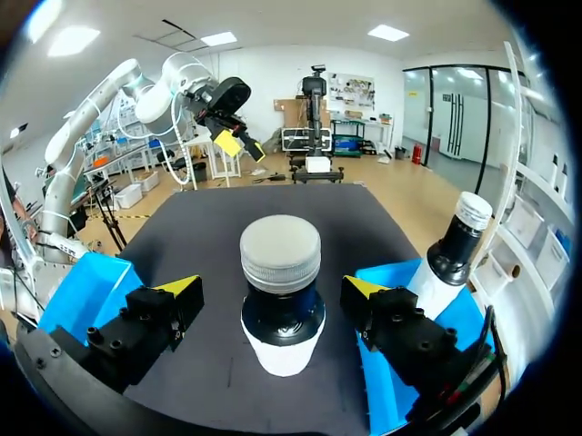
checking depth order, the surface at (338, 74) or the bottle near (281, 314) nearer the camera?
The bottle near (281, 314)

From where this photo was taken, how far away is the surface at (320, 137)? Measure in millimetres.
Roughly 2335mm

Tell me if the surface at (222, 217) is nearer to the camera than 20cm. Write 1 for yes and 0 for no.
0

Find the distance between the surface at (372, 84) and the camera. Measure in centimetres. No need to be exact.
Roughly 329cm

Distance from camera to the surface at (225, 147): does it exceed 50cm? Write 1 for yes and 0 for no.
0

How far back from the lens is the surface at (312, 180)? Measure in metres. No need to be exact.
Roughly 2.44m

